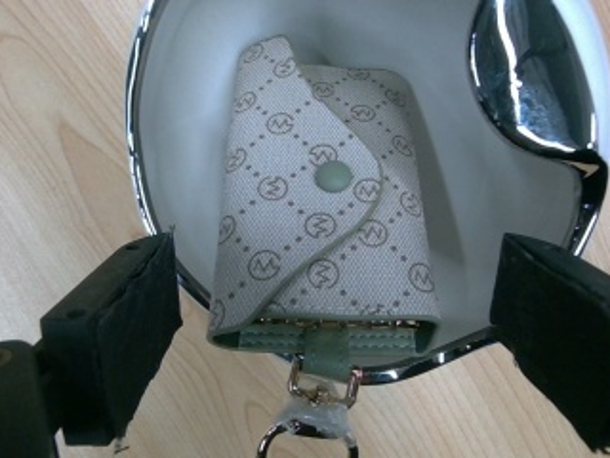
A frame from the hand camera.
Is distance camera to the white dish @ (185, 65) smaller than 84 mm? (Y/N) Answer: N
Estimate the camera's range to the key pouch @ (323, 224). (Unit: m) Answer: 0.114 m
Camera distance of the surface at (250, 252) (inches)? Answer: 4.3 in
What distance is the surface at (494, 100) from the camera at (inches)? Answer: 3.4 in
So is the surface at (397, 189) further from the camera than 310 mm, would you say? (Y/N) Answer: N
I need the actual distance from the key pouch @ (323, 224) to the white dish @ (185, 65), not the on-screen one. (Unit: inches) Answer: 2.7 in
